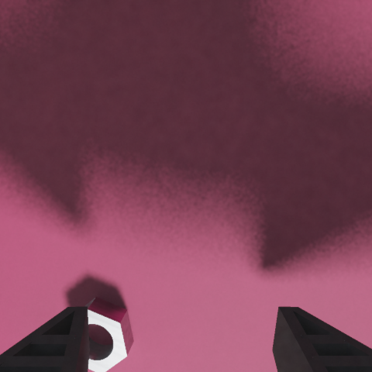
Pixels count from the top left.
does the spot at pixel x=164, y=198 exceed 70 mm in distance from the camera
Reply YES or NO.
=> YES
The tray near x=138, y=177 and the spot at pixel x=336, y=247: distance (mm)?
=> It comes to 52 mm.
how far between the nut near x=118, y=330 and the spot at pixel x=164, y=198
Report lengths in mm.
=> Around 36 mm.
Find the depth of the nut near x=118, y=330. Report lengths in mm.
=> About 135 mm from the camera.
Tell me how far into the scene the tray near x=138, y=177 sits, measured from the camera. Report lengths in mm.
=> 135 mm, roughly.
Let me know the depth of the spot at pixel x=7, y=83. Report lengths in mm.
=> 134 mm or so.
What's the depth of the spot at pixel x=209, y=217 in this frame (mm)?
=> It's 134 mm away.
